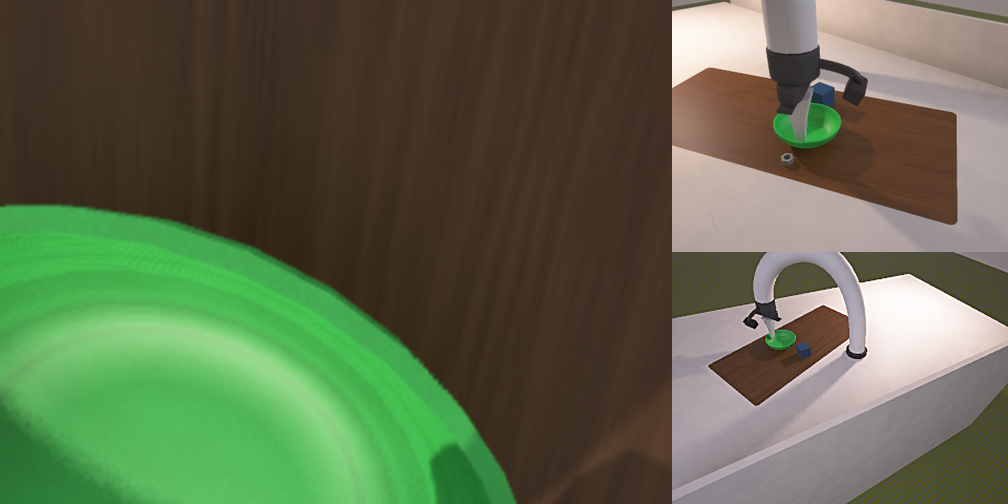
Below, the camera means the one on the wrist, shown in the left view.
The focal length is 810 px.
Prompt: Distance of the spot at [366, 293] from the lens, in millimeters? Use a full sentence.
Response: The spot at [366, 293] has a depth from the camera of 135mm.

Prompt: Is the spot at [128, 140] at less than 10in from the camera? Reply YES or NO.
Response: YES

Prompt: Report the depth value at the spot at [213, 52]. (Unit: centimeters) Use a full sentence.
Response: The distance from the camera to the spot at [213, 52] is 12.7cm.

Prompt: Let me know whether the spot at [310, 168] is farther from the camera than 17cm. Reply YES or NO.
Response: NO

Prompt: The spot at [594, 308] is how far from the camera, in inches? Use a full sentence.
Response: Looking through the camera, the spot at [594, 308] is about 5.2in away.

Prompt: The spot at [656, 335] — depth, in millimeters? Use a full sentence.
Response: The spot at [656, 335] sits 132mm from the camera.

